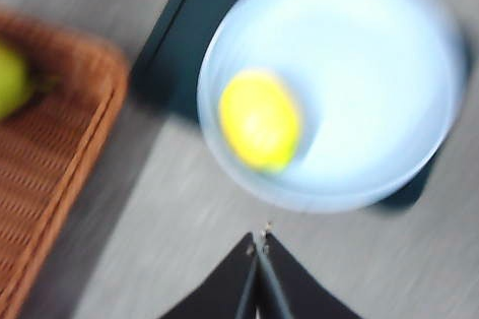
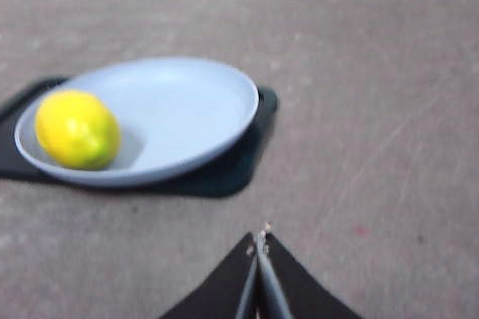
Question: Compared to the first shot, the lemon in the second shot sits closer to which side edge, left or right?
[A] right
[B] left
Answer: [B]

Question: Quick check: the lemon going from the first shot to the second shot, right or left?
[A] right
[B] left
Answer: [B]

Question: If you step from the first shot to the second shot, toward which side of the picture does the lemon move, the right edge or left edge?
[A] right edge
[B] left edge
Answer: [B]

